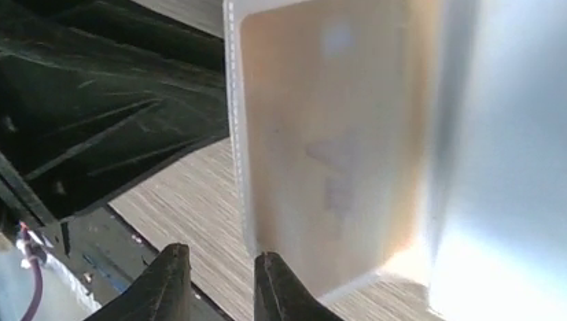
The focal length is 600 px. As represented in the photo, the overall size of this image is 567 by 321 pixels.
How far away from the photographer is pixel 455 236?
16.6 centimetres

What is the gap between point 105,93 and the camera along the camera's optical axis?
17.5cm

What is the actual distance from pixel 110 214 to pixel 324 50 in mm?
262

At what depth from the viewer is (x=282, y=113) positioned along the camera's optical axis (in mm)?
137

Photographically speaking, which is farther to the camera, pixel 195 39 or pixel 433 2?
pixel 195 39

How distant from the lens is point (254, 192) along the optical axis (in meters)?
0.140

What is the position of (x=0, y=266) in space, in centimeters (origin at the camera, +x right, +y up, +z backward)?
(-32.9, -12.3, -65.8)

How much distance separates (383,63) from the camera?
150 mm

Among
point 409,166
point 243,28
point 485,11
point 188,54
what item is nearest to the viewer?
point 243,28

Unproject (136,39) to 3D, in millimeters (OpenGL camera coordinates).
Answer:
(-47, 38, -186)

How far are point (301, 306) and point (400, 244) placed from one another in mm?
84

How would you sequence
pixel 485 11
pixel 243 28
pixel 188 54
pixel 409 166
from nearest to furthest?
pixel 243 28, pixel 485 11, pixel 409 166, pixel 188 54

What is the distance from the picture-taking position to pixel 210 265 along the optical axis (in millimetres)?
295

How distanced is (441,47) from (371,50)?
0.065 feet

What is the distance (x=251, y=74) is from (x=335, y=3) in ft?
0.085

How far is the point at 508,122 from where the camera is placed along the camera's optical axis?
5.77 inches

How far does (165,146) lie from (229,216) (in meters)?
0.078

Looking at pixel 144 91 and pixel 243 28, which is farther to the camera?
pixel 144 91

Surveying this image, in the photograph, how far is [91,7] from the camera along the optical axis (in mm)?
181

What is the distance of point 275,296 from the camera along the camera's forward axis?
0.105 metres

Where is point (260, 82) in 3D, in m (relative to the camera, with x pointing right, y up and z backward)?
(-0.006, 0.017, -0.132)

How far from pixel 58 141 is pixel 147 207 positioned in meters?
0.152
